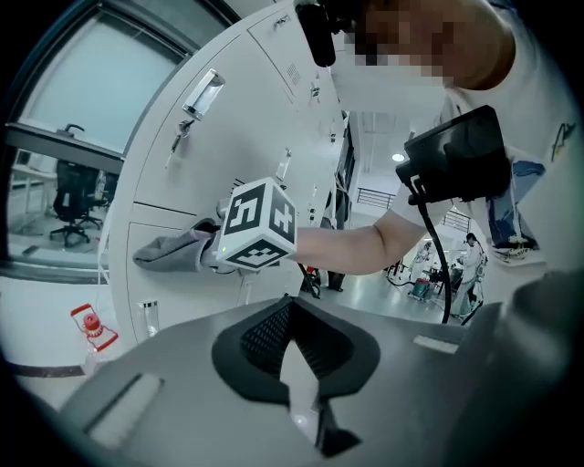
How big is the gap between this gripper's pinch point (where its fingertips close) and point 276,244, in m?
0.052

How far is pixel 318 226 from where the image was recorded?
0.836 metres

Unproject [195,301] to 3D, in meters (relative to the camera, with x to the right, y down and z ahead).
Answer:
(-0.220, 0.156, 0.256)

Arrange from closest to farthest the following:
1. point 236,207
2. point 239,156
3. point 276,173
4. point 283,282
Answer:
point 236,207 < point 239,156 < point 276,173 < point 283,282

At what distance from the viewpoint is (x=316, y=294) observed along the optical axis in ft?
4.959

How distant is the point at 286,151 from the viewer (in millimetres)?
392

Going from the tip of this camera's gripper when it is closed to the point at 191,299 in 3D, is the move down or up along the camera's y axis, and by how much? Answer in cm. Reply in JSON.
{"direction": "down", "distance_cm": 9.3}

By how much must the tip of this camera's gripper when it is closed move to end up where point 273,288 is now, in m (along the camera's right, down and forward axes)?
(-0.091, 0.182, 0.444)

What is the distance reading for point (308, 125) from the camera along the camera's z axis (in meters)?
0.449

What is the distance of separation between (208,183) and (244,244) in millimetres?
185

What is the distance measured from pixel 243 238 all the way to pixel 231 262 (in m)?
0.034

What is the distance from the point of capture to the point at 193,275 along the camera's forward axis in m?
0.243

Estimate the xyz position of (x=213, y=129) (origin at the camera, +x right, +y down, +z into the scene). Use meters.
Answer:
(-0.144, -0.185, 0.193)

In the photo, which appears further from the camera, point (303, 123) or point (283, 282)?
point (283, 282)

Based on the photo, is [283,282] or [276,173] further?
[283,282]

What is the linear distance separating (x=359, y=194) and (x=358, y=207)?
0.570 meters

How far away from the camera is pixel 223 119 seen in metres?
0.199

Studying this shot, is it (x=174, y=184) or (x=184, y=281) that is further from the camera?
(x=184, y=281)

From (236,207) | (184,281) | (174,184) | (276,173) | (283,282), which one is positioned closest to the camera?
(236,207)

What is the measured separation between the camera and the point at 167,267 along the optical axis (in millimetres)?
147

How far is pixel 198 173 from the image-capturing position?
20.2 cm

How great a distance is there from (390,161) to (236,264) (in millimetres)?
6746

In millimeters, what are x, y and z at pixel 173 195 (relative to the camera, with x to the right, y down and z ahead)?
(-192, -60, 177)

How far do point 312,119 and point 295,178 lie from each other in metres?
0.271

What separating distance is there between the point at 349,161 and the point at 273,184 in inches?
212.43

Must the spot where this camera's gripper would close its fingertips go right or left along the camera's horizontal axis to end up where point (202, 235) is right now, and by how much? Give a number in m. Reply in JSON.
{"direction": "left", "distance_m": 0.140}

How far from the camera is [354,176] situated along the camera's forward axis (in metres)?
5.184
